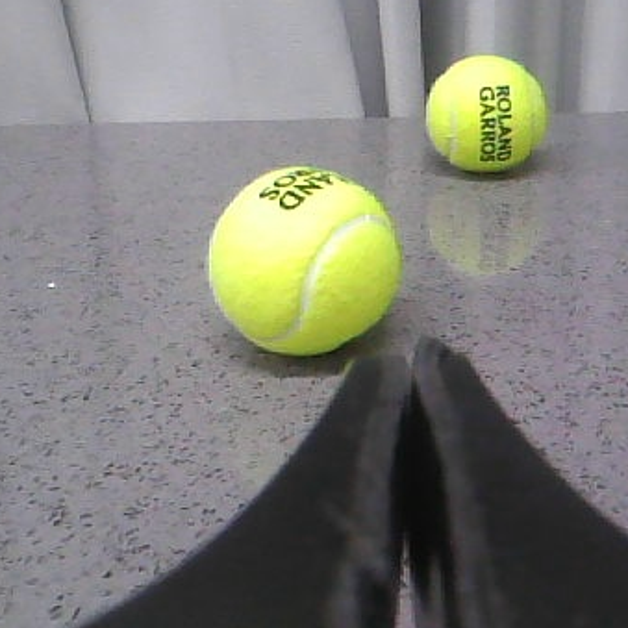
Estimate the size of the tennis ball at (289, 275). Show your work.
Real span ≈ 6.8 cm
Edges: (236, 329), (372, 193)
Apparent span = sqrt((372 - 236)^2 + (329 - 193)^2) = 192 px
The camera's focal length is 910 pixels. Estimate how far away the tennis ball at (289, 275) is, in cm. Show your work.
Distance = focal length * real span / apparent span = 910 * 6.8 / 192 = 32.2 cm
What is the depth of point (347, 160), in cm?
56.8
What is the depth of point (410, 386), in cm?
11.2
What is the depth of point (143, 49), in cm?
64.9
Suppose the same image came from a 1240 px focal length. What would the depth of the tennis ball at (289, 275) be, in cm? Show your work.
Distance = focal length * real span / apparent span = 1240 * 6.8 / 192 = 43.9 cm
